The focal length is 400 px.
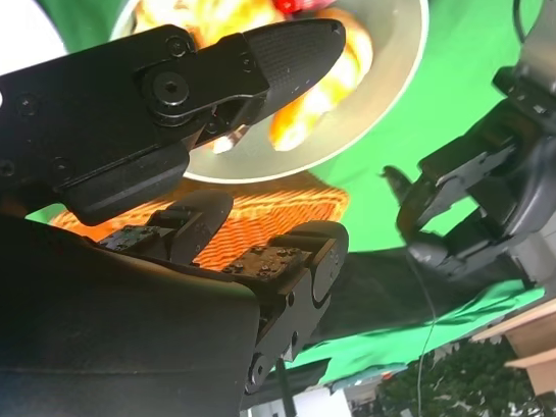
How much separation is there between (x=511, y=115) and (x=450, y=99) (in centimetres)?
21.1

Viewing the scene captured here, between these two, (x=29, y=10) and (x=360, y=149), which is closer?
(x=29, y=10)

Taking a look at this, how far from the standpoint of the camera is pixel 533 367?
81.10 inches

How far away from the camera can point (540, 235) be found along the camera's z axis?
6.502ft

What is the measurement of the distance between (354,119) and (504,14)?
0.204 metres

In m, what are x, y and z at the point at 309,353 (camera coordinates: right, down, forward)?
(0.079, 0.368, 1.010)

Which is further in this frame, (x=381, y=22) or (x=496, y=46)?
(x=496, y=46)

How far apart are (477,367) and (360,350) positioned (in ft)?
11.413

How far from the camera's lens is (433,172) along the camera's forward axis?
0.268m

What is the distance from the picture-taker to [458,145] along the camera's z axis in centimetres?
27.2

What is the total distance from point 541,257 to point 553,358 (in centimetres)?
48.6

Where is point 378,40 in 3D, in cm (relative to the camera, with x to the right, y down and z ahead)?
(7.4, -12.3, 28.9)

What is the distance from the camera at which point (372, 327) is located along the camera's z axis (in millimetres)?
1002

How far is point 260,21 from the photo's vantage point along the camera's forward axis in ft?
0.810

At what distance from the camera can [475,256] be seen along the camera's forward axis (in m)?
0.289

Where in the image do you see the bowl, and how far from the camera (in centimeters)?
[392,73], 28.8 centimeters

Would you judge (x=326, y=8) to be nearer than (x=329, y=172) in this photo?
Yes

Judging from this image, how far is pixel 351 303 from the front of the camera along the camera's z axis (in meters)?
1.029

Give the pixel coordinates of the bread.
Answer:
(347, 58)
